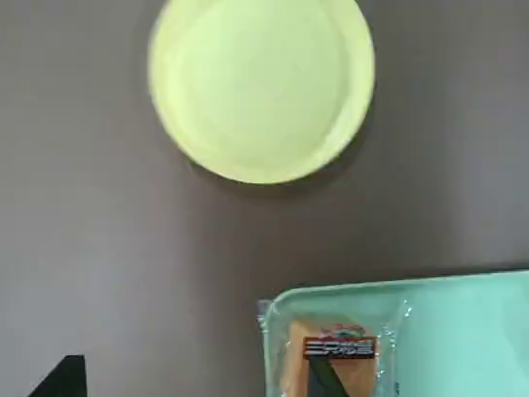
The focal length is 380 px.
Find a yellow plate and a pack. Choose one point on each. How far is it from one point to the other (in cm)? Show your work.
Yellow plate: pixel (261, 88), depth: about 32.9 cm
Pack: pixel (357, 376), depth: about 31.4 cm
Offset across the image: about 25.8 cm
Depth offset = 32.9 - 31.4 = 1.5 cm
Total distance = sqrt(offset across the image^2 + depth offset^2) = sqrt(25.8^2 + 1.5^2) = 25.8 cm
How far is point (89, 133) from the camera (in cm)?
33.1
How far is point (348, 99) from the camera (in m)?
0.327
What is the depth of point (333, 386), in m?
0.115
